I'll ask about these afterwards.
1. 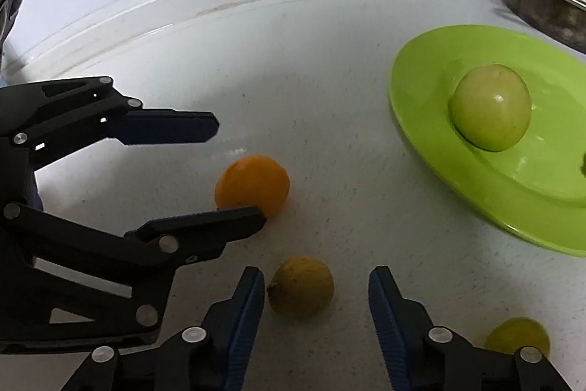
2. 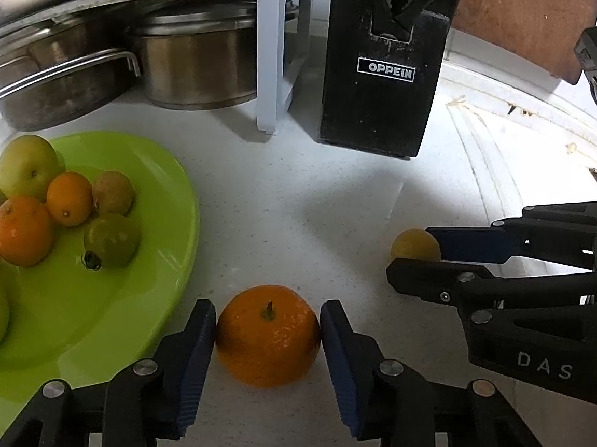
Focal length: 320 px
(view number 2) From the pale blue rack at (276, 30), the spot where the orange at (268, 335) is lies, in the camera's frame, 1 cm left, 16 cm down and 6 cm back.
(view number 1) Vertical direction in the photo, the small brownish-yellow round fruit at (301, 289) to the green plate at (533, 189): up.
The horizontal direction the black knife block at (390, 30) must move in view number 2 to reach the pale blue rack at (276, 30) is left.
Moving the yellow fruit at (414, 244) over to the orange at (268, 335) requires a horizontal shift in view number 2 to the left.
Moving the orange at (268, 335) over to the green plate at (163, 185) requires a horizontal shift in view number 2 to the left.
